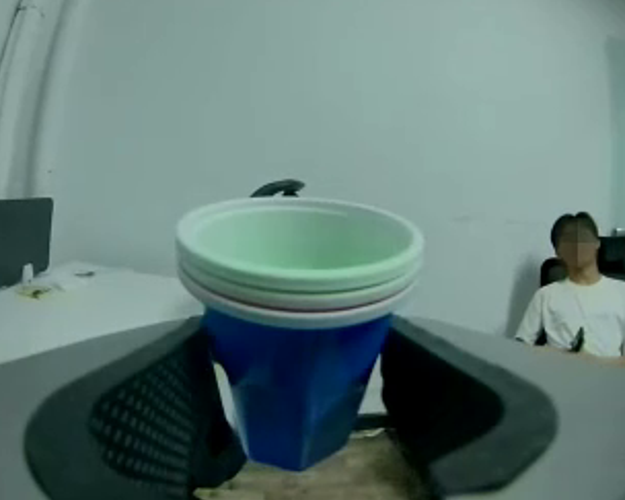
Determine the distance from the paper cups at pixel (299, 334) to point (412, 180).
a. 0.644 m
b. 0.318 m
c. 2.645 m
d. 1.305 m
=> d
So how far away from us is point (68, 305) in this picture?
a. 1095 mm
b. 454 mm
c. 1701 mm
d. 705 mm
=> d
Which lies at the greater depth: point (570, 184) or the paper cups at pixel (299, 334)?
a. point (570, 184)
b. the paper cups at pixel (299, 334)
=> a
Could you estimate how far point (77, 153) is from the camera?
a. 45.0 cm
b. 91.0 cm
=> b
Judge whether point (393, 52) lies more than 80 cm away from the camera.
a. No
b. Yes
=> b
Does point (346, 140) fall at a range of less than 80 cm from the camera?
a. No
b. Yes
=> a
